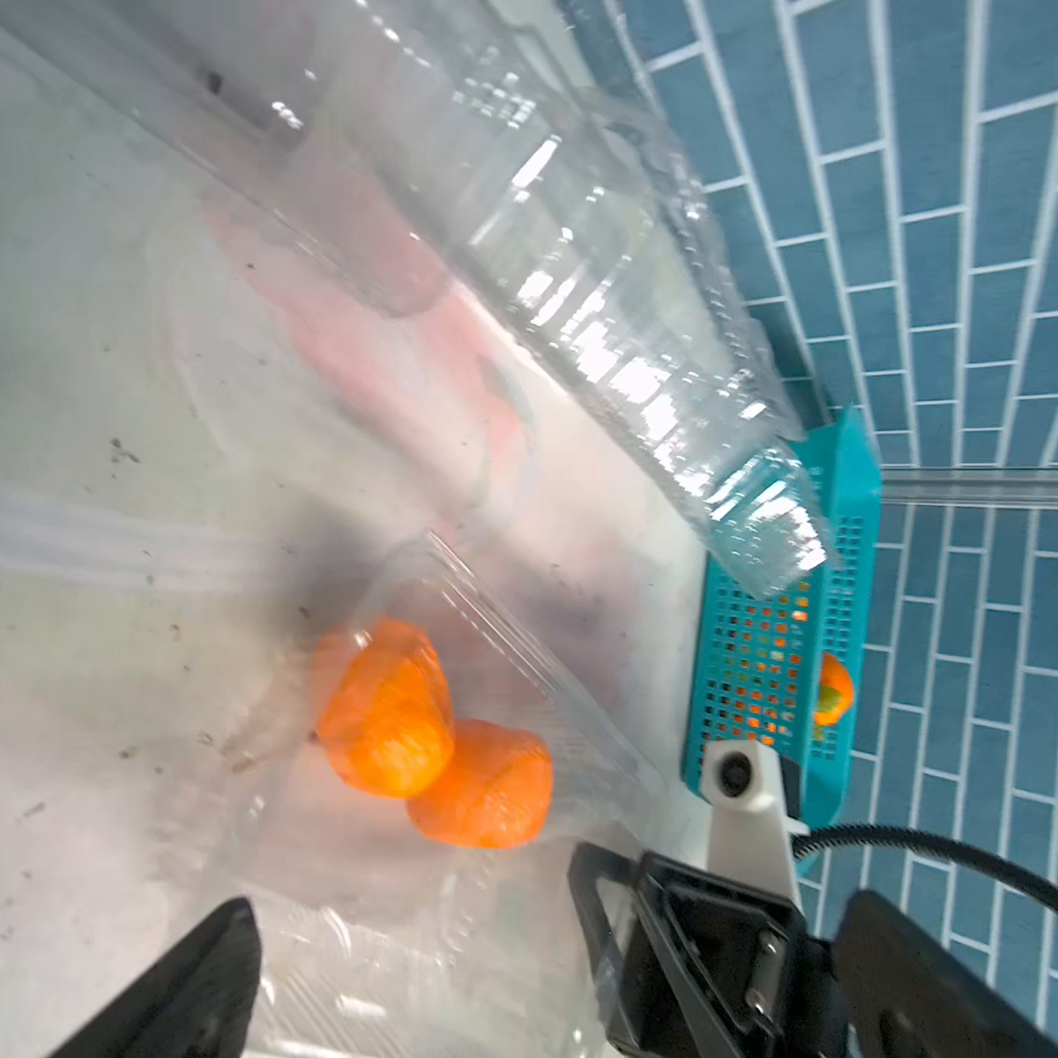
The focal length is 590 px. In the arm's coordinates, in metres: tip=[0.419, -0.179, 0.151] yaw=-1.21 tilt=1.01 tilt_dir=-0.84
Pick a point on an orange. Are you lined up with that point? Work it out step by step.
Orange: pixel (483, 806)
Going straight down, the gripper lands at: (153, 703)
Gap right in the picture ≈ 0.072 m
Gap up in the picture ≈ -0.044 m
Picture right, in the arm's axes = (cos(yaw), sin(yaw)) = (cos(-1.21), sin(-1.21)) = (0.353, -0.936)
Picture up, in the arm's axes = (-sin(yaw), cos(yaw)) = (0.936, 0.353)
Move = gap right × picture right + gap up × picture up = 0.072 × (0.353, -0.936) + (-0.044) × (0.936, 0.353) = (-0.016, -0.083) m
Target = tip + move = (0.419, -0.179) + (-0.016, -0.083) = (0.403, -0.262) m
Length of the move = √((-0.016)² + (-0.083)²) = 0.085 m
Lined up (within 0.02 m)? 0.085 ≥ 0.02, so no
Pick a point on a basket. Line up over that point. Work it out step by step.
Basket: pixel (765, 641)
Going straight down, the gripper lands at: (153, 703)
Gap right in the picture ≈ 0.410 m
Gap up in the picture ≈ -0.070 m (measured in the arm's xy plane; from this camera angle, the point appears above the landing spot)
Picture right, in the arm's axes = (cos(yaw), sin(yaw)) = (cos(-1.21), sin(-1.21)) = (0.353, -0.936)
Picture up, in the arm's axes = (-sin(yaw), cos(yaw)) = (0.936, 0.353)
Move = gap right × picture right + gap up × picture up = 0.410 × (0.353, -0.936) + (-0.070) × (0.936, 0.353) = (0.079, -0.408) m
Target = tip + move = (0.419, -0.179) + (0.079, -0.408) = (0.498, -0.587) m
Length of the move = √(0.079² + (-0.408)²) = 0.416 m
Lined up already (within 0.02 m)? 0.416 ≥ 0.02, so no
